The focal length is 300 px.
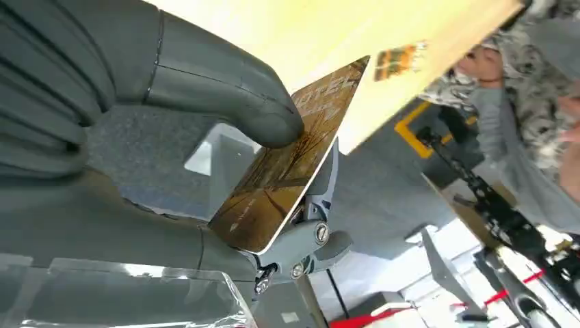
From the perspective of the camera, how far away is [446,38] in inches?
18.71

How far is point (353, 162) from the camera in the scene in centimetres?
191.2

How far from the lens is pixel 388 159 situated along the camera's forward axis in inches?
79.16

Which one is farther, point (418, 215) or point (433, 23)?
point (418, 215)

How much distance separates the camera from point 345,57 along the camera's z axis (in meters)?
0.43

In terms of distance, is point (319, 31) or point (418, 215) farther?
point (418, 215)

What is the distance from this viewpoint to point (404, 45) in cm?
45.5

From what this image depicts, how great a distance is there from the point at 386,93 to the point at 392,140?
57.09 inches

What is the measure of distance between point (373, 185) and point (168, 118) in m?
1.50

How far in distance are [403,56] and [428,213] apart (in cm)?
276.0

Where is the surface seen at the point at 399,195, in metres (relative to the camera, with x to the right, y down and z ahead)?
(0.891, 0.239, 2.424)

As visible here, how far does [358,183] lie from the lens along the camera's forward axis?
2.10m

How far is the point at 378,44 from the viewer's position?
0.44 m

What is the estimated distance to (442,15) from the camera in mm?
443

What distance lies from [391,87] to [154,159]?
3.968 ft

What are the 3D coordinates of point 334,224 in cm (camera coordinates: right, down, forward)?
(36.3, 47.9, 242.3)

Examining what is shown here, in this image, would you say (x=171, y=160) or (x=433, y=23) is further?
(x=171, y=160)
